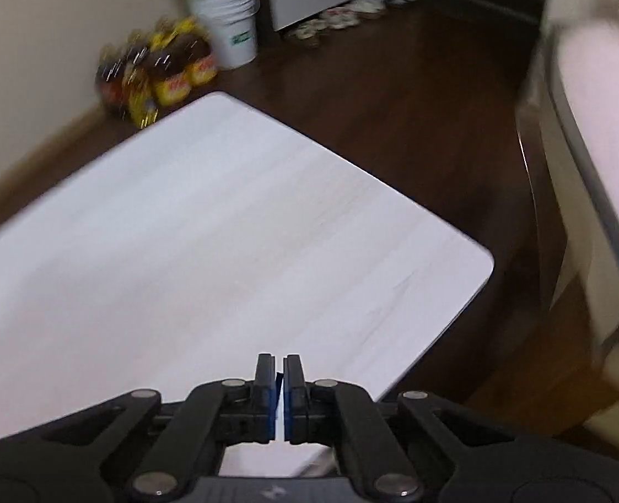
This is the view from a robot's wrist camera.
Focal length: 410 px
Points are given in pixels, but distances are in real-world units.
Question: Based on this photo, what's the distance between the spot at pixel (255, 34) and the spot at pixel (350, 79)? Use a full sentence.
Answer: Between the spot at pixel (255, 34) and the spot at pixel (350, 79), the distance is 56 centimeters.

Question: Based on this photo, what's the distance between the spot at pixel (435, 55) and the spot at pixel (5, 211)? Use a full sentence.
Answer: Between the spot at pixel (435, 55) and the spot at pixel (5, 211), the distance is 212 centimeters.

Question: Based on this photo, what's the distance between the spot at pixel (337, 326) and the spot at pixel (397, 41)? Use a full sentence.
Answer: Between the spot at pixel (337, 326) and the spot at pixel (397, 41), the distance is 208 centimeters.

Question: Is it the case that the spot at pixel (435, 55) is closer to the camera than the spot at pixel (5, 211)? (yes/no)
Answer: no

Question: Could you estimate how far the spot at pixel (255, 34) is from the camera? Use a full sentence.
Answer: Measured from the camera, the spot at pixel (255, 34) is 184 centimeters away.

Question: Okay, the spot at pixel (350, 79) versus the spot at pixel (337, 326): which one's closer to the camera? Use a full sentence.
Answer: Of the spot at pixel (350, 79) and the spot at pixel (337, 326), the one in front from the camera's view is the spot at pixel (337, 326).

